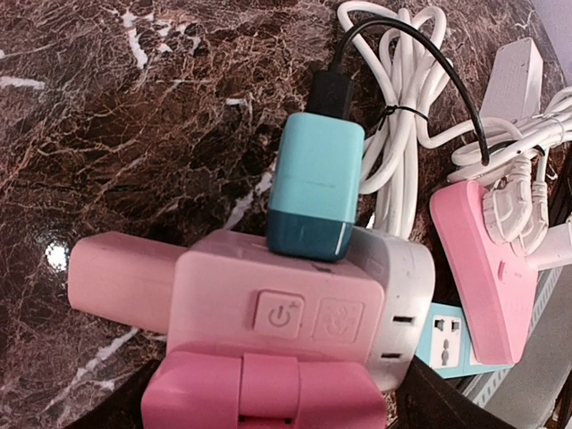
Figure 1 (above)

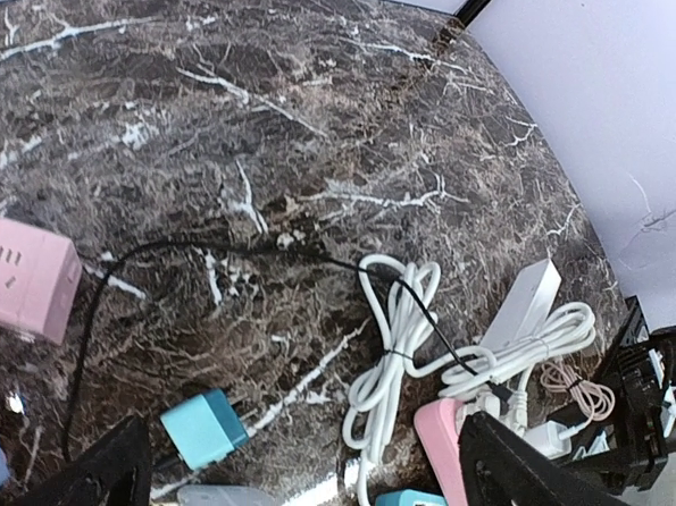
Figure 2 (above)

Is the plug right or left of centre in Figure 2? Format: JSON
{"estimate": "left"}
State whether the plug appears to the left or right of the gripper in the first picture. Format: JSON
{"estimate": "right"}
